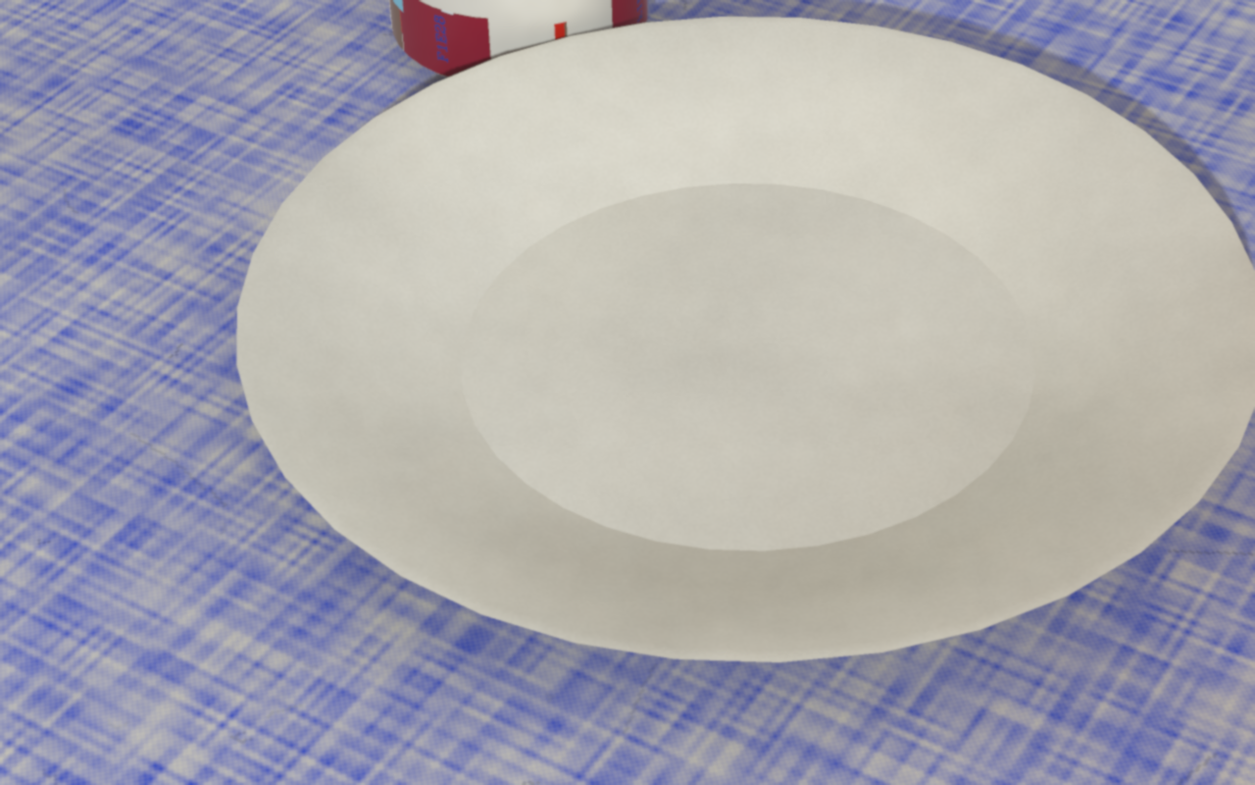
1. How far is the plate near [750, 339] from me, looking through this camera? No need to be exact.
58 cm
2. How far does the camera sit from the point at [415, 361]? No need to be exact.
57 cm
3. How far is the point at [1048, 359] located from the plate near [750, 339]? No need to be exact.
7 cm
4. How far is the point at [415, 361] to the point at [722, 197]? No need to be exact.
9 cm
5. Along the viewing direction, how far away is the point at [889, 639]? No need to be exact.
48 cm
6. Tell me the distance between the camera and the point at [1129, 238]. No need to be exact.
59 cm
7. What's the distance to the point at [686, 544] from the camera position? No need to be exact.
53 cm
8. Would you say the point at [1146, 523] sits under 80 cm away from the camera?
Yes
